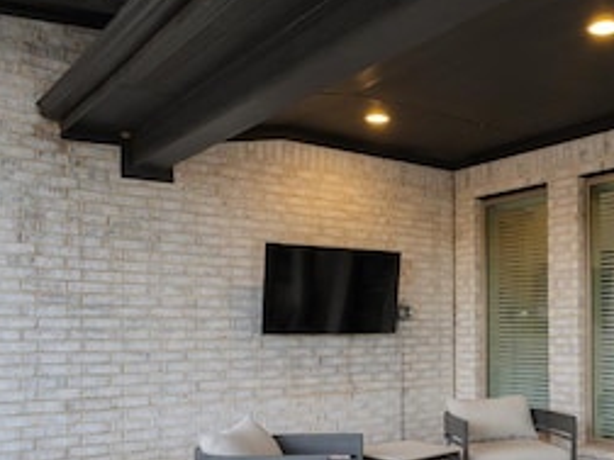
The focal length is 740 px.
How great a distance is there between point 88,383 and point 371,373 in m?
2.49

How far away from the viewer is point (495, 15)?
13.8 feet

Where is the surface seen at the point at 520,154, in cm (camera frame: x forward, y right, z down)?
(691, 202, -71)

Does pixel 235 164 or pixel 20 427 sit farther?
pixel 235 164

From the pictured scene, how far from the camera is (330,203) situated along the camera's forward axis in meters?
6.86

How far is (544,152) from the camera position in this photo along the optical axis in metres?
6.65

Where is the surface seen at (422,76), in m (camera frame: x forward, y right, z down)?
(5.26, 0.83, -1.05)

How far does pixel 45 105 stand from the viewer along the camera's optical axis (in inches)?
215

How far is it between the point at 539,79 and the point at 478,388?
10.6ft

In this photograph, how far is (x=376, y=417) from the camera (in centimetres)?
680

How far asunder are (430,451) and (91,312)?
2.57m

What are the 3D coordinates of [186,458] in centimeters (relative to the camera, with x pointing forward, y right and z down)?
(580, -89, 176)

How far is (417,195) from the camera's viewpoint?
24.3 ft

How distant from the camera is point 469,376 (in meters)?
7.20

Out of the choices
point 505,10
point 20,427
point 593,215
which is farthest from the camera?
point 593,215

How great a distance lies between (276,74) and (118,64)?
1057 millimetres

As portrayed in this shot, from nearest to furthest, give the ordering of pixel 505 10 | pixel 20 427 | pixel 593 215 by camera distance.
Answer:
pixel 505 10 → pixel 20 427 → pixel 593 215

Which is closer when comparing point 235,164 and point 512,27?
point 512,27

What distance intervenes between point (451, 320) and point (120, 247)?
131 inches

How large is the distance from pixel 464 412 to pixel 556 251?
1893 mm

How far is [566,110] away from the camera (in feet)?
19.3

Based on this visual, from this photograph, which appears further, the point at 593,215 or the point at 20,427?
the point at 593,215

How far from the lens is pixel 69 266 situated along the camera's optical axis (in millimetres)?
5572
